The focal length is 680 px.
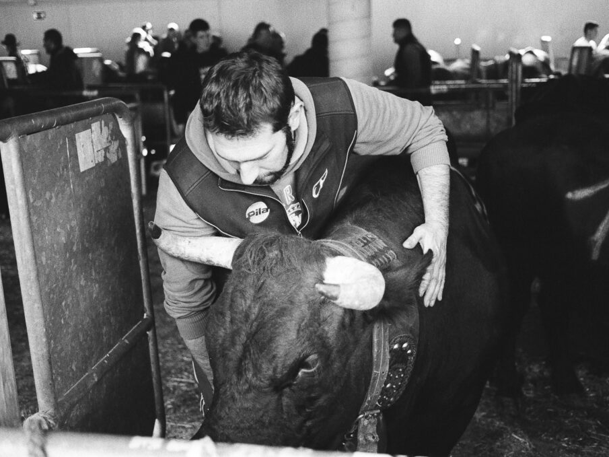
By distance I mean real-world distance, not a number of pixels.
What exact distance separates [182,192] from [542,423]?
249 centimetres

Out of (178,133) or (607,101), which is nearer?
(607,101)

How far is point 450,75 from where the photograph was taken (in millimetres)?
12701

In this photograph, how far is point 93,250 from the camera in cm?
248

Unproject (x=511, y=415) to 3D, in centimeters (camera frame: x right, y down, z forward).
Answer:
(116, 105, 379)

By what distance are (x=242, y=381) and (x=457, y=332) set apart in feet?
3.67

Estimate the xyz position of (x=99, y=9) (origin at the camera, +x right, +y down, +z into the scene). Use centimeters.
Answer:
(-566, -605, 1874)

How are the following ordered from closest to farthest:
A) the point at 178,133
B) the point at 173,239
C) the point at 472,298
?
the point at 173,239 < the point at 472,298 < the point at 178,133

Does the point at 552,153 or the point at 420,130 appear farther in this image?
the point at 552,153

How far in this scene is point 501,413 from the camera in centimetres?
381

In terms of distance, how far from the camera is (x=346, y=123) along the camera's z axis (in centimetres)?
254

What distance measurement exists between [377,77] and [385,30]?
168 centimetres

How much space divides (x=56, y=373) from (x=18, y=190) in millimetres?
608

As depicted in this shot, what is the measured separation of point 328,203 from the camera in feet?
8.41

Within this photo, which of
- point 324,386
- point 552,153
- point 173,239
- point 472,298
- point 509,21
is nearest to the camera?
point 324,386

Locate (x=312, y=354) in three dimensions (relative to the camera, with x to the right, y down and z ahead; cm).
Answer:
(2, 34, 185)

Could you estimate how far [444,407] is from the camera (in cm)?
266

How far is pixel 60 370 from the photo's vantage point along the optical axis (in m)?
2.22

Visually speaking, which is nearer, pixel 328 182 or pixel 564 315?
pixel 328 182

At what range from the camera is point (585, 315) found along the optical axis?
4.26 meters

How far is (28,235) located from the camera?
204 cm

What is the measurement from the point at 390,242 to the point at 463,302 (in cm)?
54

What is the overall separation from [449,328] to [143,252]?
4.24 feet
